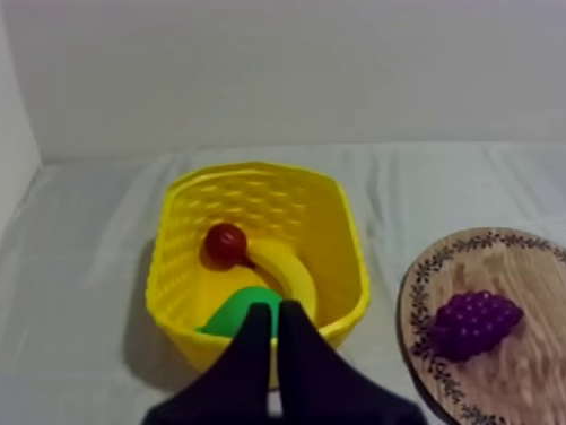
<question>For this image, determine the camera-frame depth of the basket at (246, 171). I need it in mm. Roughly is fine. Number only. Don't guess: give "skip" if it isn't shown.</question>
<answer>491</answer>
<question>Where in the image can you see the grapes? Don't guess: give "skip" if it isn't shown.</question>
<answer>(471, 323)</answer>
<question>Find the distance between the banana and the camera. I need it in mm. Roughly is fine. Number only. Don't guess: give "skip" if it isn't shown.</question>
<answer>465</answer>
